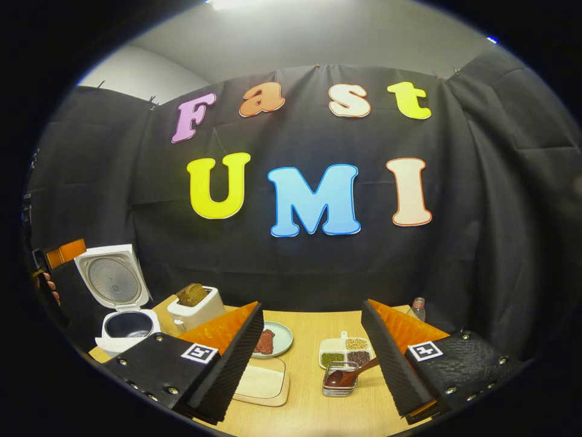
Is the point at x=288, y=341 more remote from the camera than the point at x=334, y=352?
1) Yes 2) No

1

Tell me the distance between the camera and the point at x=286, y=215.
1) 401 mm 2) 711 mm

2

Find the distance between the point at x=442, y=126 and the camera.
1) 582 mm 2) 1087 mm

1

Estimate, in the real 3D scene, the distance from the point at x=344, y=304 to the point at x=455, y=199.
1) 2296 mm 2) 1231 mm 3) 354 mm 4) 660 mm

4

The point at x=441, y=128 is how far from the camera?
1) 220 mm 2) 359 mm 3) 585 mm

3

